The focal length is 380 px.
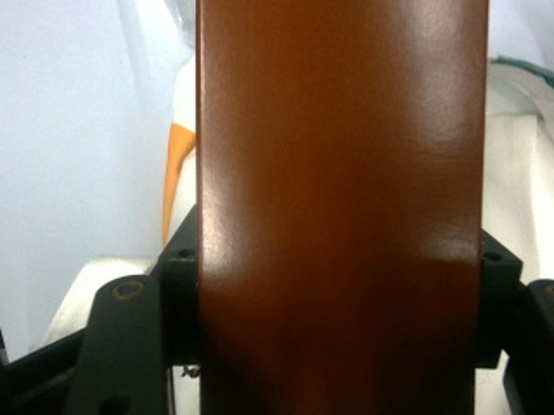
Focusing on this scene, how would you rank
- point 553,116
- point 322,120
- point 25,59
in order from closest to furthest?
point 322,120 < point 553,116 < point 25,59

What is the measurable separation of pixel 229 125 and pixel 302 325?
40 mm

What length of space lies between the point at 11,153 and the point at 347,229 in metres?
0.271

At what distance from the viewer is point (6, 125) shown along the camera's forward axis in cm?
25.5

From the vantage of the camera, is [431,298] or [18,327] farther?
[18,327]

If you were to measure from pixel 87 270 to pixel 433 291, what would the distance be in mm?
141

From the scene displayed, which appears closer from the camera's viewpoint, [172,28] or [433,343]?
[433,343]

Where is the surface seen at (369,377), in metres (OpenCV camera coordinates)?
(0.018, 0.033, 0.072)

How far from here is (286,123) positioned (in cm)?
6.9

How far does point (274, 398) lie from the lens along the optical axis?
0.073 m

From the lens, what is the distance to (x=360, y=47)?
68 millimetres

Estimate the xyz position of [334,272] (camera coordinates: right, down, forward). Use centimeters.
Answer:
(1.1, 1.2, 7.1)

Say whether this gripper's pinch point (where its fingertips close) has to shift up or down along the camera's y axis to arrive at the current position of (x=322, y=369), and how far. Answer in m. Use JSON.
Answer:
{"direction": "down", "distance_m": 0.025}

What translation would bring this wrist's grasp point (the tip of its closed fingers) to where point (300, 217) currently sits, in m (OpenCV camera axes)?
(-0.006, -0.005, -0.042)

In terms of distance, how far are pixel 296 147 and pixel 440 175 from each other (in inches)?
1.06

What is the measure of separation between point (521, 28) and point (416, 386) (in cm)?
30.2

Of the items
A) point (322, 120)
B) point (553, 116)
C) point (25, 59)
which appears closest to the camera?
point (322, 120)

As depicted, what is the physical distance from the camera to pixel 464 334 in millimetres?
71

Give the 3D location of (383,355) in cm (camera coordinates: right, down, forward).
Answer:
(2.0, 2.8, 7.2)

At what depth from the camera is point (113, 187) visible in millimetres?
262

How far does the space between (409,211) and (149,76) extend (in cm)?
23.7

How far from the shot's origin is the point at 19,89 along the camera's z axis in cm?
25.4

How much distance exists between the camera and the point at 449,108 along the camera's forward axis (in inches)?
2.67

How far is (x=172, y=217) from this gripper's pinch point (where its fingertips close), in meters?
0.132

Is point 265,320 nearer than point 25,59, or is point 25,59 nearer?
point 265,320

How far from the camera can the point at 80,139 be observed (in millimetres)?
258

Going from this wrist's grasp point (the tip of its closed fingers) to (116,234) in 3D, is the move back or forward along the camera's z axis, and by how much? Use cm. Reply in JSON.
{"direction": "forward", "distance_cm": 15.2}
